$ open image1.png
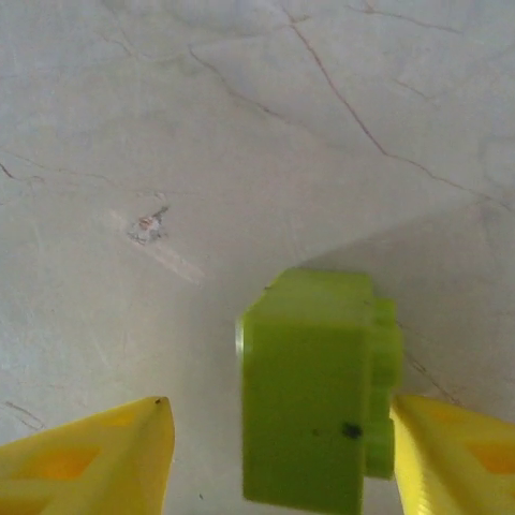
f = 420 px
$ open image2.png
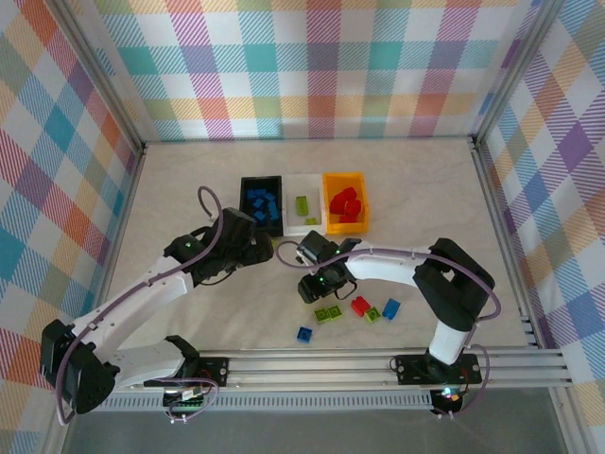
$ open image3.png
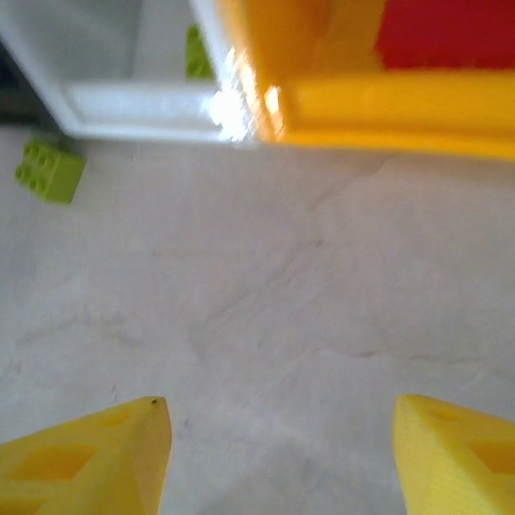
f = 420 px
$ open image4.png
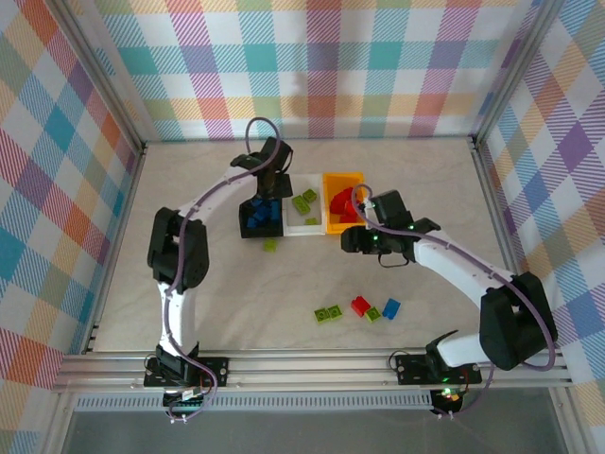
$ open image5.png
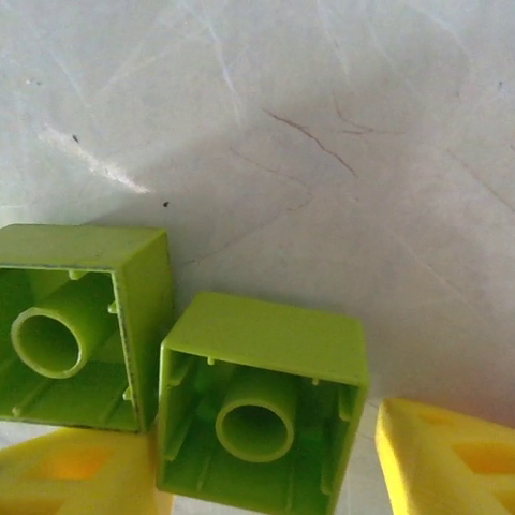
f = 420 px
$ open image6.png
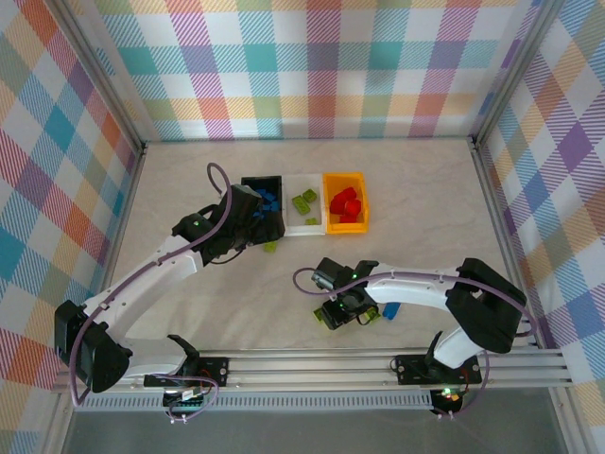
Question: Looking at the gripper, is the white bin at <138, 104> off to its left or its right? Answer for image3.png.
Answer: Left

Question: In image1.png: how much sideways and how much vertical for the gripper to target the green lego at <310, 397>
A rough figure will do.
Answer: Right: 0 inches, up: 1 inch

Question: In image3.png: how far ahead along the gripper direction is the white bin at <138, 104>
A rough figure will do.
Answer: 5 inches

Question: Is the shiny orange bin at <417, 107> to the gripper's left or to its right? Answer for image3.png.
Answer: Right

